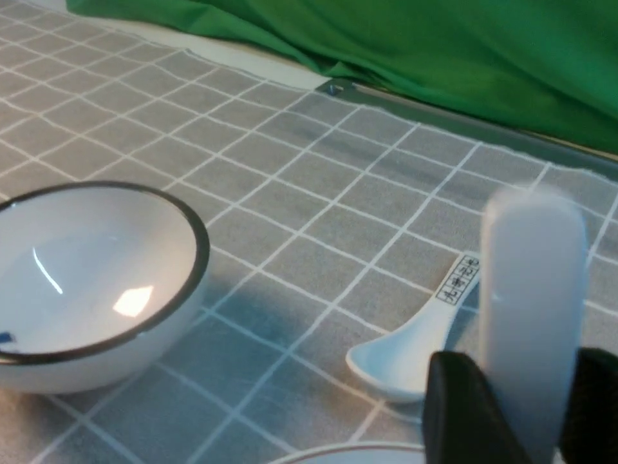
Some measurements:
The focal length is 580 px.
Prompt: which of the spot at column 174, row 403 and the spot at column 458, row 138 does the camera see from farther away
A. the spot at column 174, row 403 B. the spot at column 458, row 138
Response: B.

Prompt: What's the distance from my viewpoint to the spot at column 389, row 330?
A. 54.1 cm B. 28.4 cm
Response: B.

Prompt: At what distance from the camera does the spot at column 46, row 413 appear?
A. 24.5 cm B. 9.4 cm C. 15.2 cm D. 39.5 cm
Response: A.

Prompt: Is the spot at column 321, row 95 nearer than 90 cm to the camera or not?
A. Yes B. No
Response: A.

